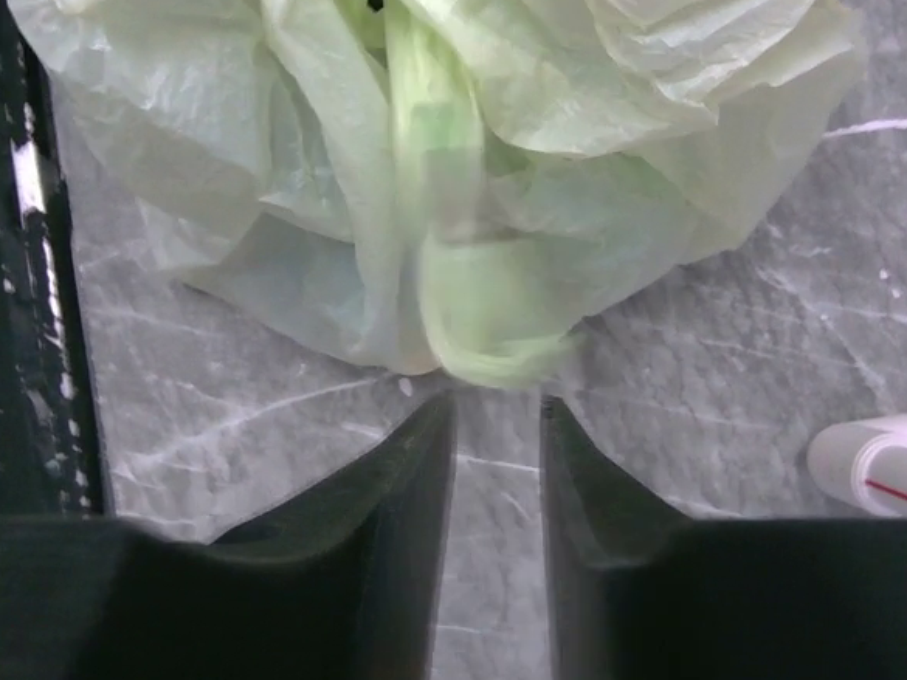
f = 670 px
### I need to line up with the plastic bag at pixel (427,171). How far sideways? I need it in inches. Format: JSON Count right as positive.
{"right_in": -0.7}

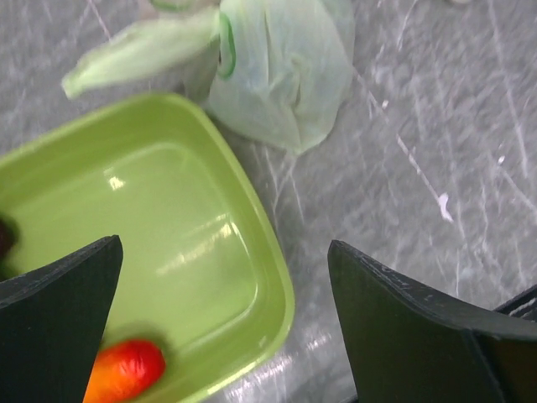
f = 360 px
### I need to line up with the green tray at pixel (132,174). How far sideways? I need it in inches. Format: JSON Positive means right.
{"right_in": -4.7}

